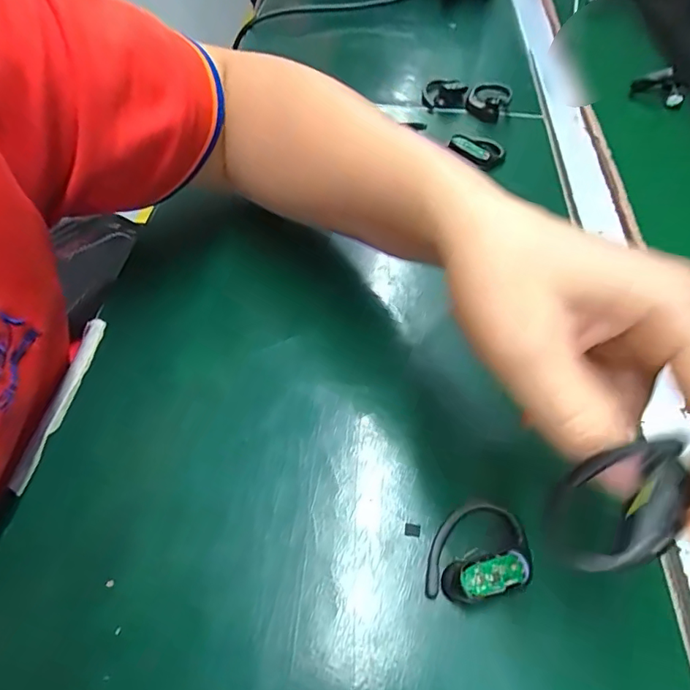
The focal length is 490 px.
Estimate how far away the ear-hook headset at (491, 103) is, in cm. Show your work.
Edges: (465, 101), (510, 101)
Actual size ~ 4.0 cm
Size in the image = 510 - 465 = 45 px
Depth = focal length * actual size / size in the image = 490 * 4.0 / 45 = 43.6 cm
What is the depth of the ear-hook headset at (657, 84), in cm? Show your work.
Edges: (629, 87), (686, 87)
Actual size ~ 5.6 cm
Size in the image = 686 - 629 = 57 px
Depth = focal length * actual size / size in the image = 490 * 5.6 / 57 = 48.1 cm
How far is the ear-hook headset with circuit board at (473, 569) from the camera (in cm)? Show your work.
Edges: (426, 563), (532, 562)
Actual size ~ 4.5 cm
Size in the image = sqrt((532 - 426)**2 + (563 - 562)**2) = 106 px
Depth = focal length * actual size / size in the image = 490 * 4.5 / 106 = 20.8 cm
